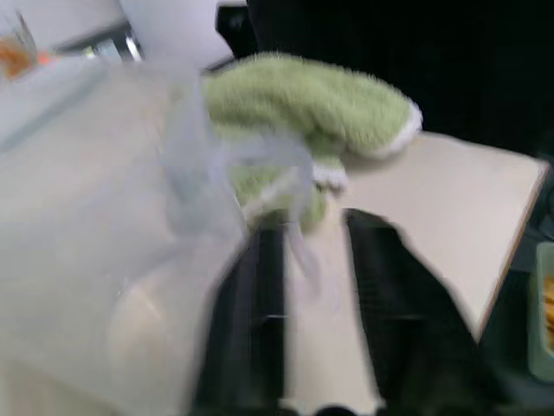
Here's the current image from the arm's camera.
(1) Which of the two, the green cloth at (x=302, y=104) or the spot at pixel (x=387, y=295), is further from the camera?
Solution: the green cloth at (x=302, y=104)
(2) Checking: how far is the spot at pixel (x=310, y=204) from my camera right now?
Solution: around 19.9 cm
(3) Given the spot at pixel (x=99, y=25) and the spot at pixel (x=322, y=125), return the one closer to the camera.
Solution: the spot at pixel (x=322, y=125)
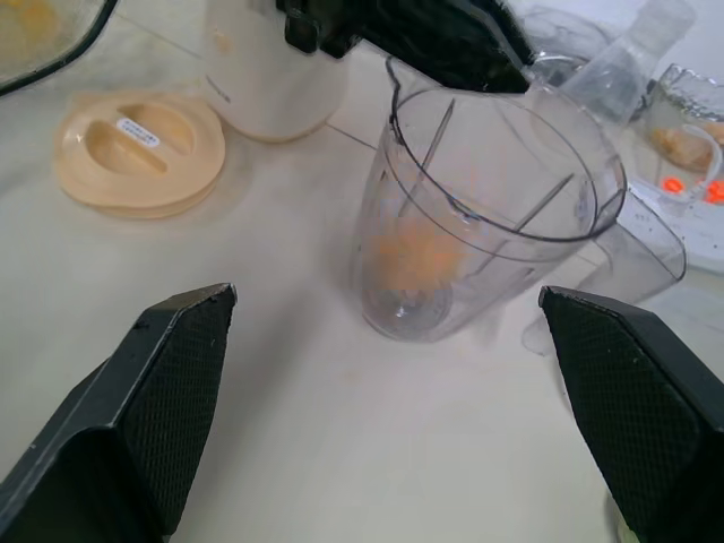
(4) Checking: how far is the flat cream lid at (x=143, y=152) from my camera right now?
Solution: around 35.4 cm
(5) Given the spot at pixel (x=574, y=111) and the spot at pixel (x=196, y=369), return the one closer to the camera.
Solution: the spot at pixel (x=196, y=369)
